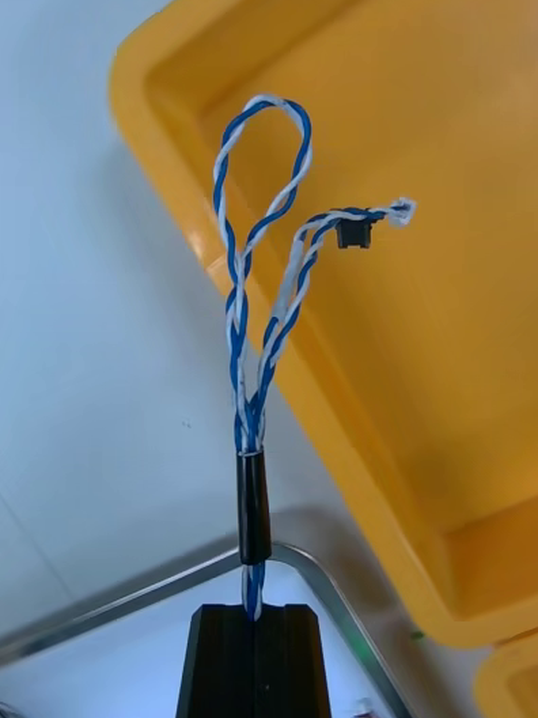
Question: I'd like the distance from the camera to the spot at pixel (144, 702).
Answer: 36.6 centimeters.

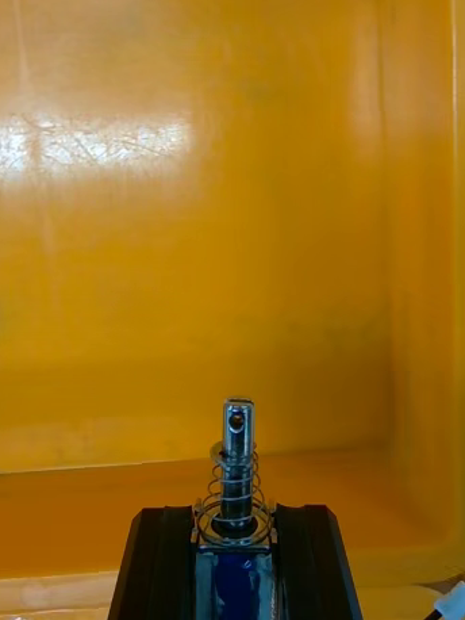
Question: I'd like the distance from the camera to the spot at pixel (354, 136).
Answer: 22.6 centimeters.

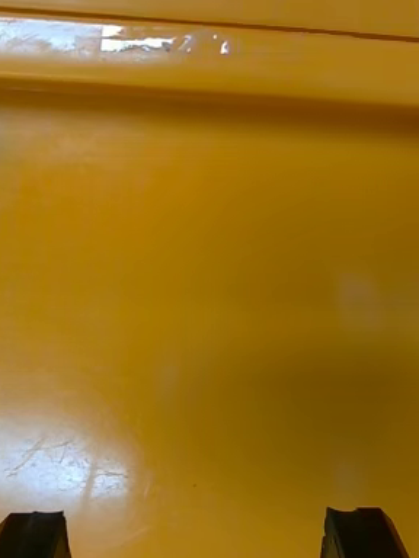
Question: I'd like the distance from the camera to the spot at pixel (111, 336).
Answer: 23.2 centimeters.

